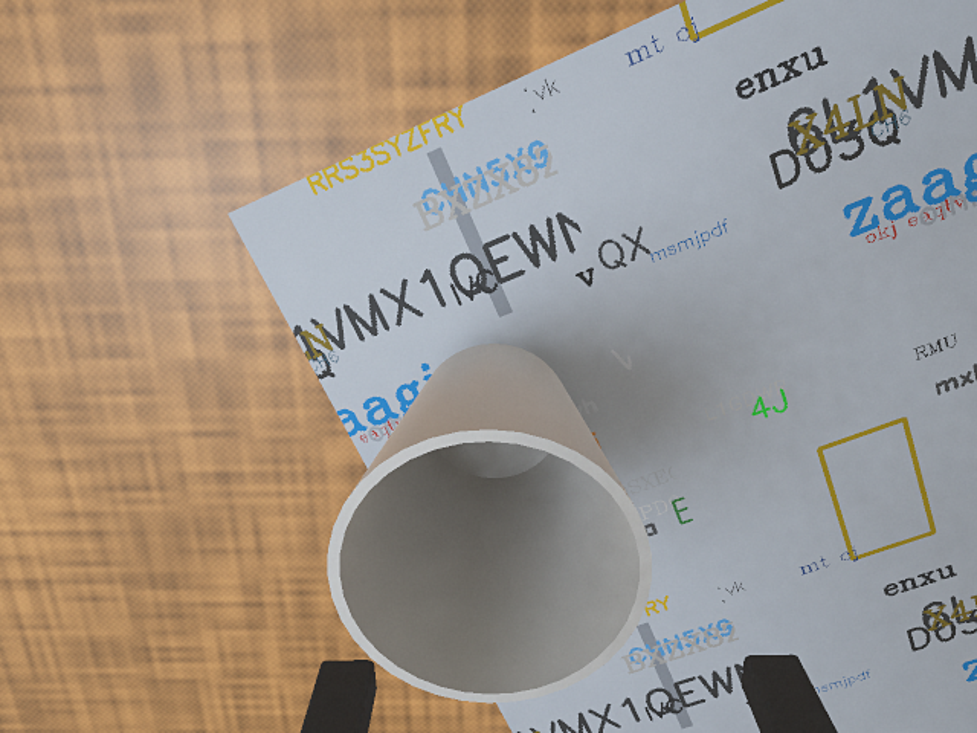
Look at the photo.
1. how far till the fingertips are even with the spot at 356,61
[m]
Something like 0.138 m.
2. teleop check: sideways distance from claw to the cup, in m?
Looks like 0.014 m left.
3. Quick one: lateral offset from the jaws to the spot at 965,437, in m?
Estimate: 0.165 m right.
